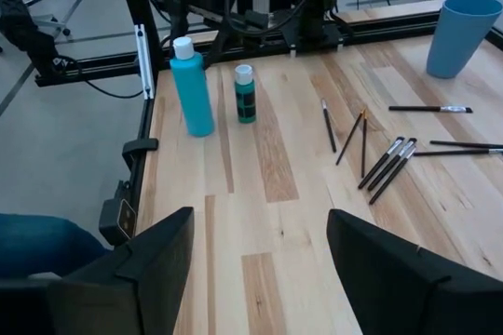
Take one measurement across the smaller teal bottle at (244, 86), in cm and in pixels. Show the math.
True span ≈ 10.2 cm
Endpoints: (244, 64), (246, 123)
Span in the image = √((246 − 244)² + (123 − 64)²) = 59 px
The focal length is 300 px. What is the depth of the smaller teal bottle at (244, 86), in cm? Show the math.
Depth = focal length × true span / span in the image = 300 × 10.2 / 59 = 51.9 cm
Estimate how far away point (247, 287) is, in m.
0.35
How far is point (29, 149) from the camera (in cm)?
184.9
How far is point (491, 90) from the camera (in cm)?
54.3
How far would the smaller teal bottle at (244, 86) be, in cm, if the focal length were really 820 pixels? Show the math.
Depth = focal length × true span / span in the image = 820 × 10.2 / 59 = 141.8 cm
